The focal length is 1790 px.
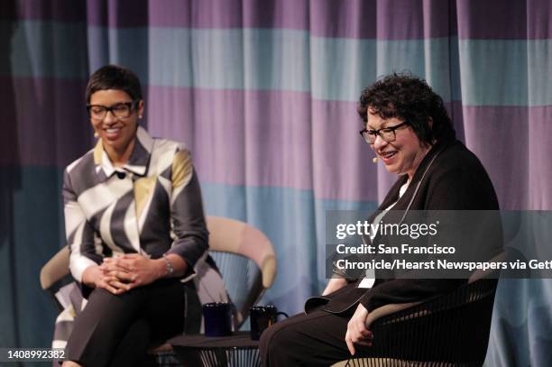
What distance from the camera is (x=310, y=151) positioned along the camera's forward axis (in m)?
7.36

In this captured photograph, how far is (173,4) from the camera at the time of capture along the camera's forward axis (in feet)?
25.7

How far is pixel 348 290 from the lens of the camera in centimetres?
531

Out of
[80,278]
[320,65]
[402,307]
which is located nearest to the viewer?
[402,307]

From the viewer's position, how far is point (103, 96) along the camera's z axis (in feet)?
20.1

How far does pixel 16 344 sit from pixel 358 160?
2025 millimetres

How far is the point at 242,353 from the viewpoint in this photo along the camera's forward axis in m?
5.51

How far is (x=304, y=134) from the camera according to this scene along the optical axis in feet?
24.0

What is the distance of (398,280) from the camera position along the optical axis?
4715 millimetres

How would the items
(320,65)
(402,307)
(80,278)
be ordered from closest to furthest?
(402,307) → (80,278) → (320,65)

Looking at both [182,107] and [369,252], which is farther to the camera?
[182,107]

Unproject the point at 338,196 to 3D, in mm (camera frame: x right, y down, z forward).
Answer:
(252, 51, 7187)

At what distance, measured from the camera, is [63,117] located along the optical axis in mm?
8125

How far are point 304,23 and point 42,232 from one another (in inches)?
67.5

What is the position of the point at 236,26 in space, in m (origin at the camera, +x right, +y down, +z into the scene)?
(-0.17, -0.67, 7.62)

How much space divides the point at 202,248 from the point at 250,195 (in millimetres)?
1536

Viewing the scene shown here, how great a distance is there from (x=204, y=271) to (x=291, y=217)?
4.25 feet

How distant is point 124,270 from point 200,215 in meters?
0.55

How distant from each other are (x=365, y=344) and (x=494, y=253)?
0.42 meters

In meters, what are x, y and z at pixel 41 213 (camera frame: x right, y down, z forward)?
(-1.07, 0.14, 8.19)

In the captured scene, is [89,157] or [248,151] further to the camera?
[248,151]

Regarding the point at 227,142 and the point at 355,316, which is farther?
the point at 227,142

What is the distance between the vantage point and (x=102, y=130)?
243 inches
